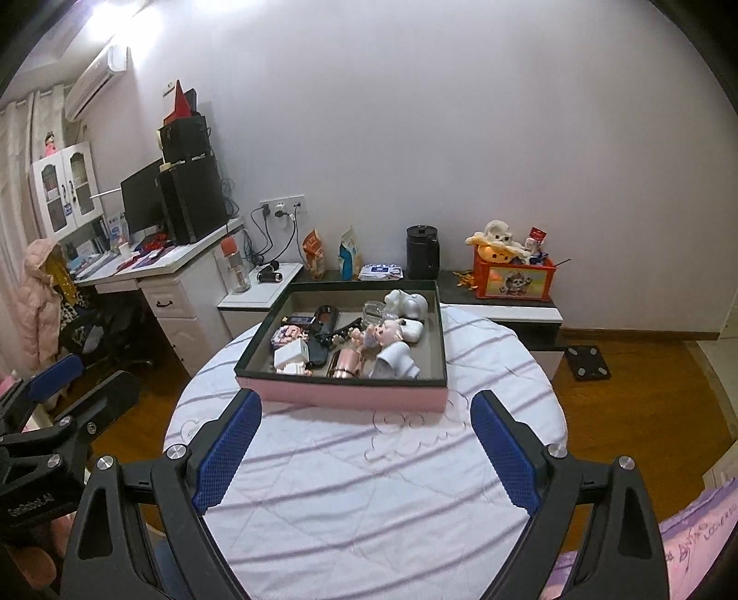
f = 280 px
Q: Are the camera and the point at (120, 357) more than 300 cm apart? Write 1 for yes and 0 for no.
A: 0
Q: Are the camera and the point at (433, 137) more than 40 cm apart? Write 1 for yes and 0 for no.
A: 1
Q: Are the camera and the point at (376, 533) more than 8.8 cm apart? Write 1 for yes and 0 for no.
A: 1
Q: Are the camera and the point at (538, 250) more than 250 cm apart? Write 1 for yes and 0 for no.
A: 0
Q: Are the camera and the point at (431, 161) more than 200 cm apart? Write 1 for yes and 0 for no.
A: 0
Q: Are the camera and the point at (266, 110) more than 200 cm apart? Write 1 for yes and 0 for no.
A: 0
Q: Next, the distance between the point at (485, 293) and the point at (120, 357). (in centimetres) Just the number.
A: 216.3
